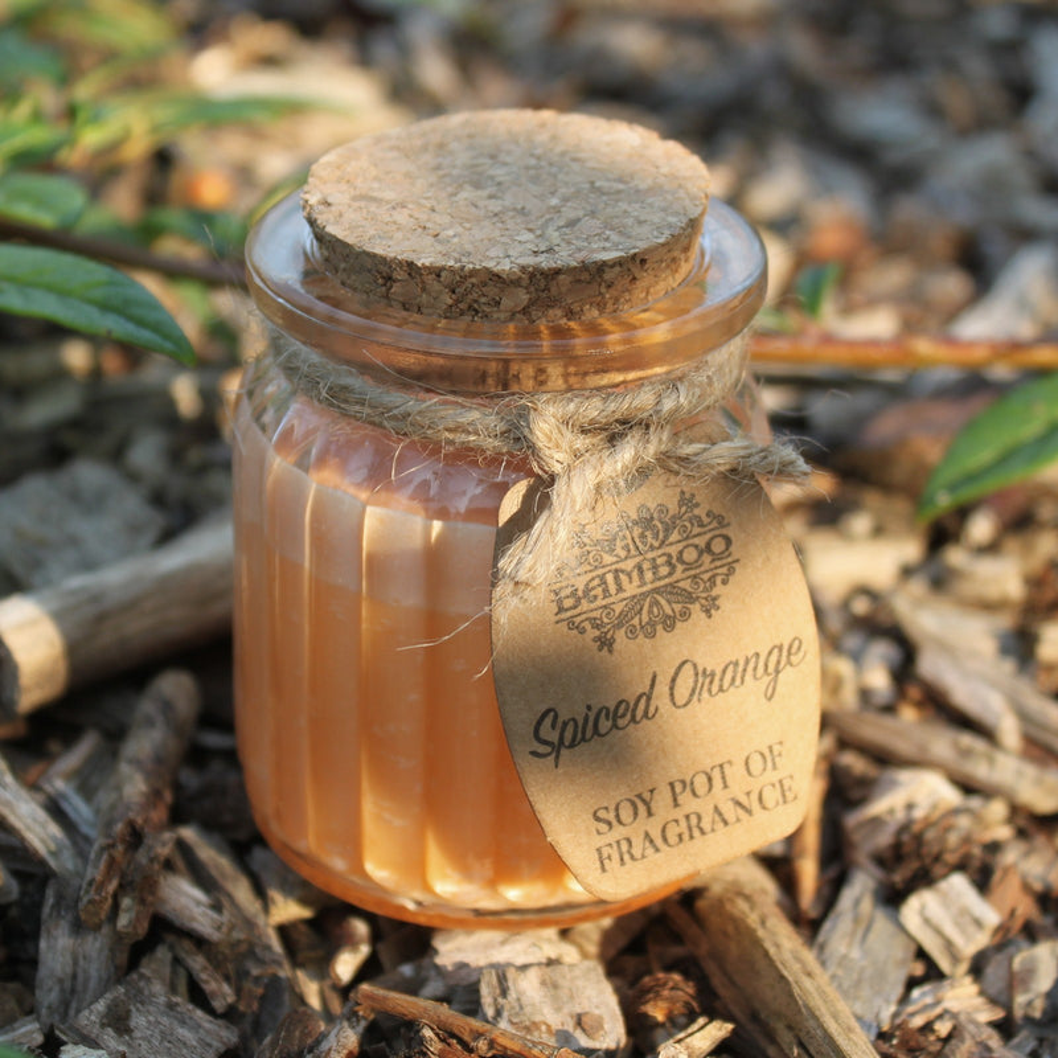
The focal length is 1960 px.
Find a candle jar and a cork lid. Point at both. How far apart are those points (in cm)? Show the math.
Candle jar: pixel (413, 569), depth: about 22.1 cm
Cork lid: pixel (508, 217), depth: about 22.2 cm
Gap in the image plane: about 4.1 cm
Depth gap = 22.2 - 22.1 = 0.1 cm
Total distance = sqrt(gap in the image plane^2 + depth gap^2) = sqrt(4.1^2 + 0.1^2) = 4.1 cm
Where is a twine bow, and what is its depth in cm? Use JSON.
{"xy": [562, 434], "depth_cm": 21.5}
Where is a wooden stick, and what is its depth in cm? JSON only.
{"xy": [139, 786], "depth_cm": 25.9}
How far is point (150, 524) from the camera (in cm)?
31.8
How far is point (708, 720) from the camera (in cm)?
23.0
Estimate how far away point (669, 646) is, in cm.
22.6
